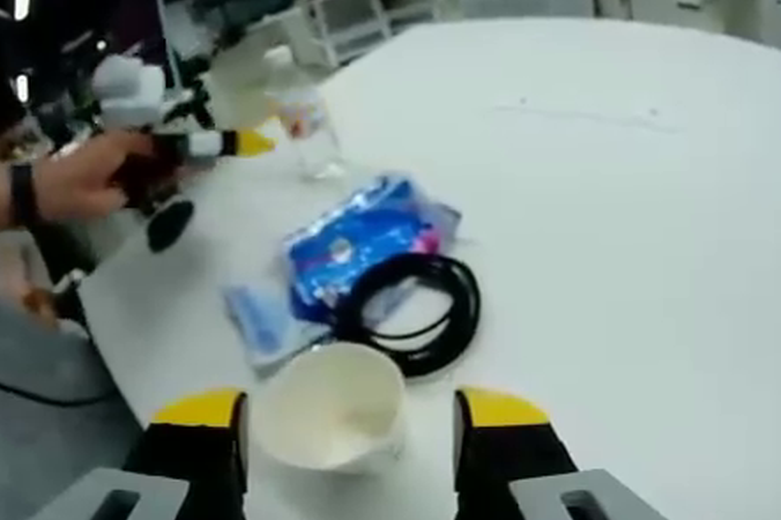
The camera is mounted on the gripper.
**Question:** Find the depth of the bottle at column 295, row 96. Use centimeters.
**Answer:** The distance from the camera to the bottle at column 295, row 96 is 42.0 centimeters.

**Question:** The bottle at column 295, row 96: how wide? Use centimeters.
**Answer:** To grasp the bottle at column 295, row 96, the gripper must open about 5.8 centimeters.

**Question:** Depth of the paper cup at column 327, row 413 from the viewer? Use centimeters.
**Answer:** Relative to the camera, the paper cup at column 327, row 413 sits at a depth of 22.4 centimeters.

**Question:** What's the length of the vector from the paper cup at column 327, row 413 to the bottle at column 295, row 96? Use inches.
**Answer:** The distance separating the paper cup at column 327, row 413 and the bottle at column 295, row 96 is roughly 13.5 inches.

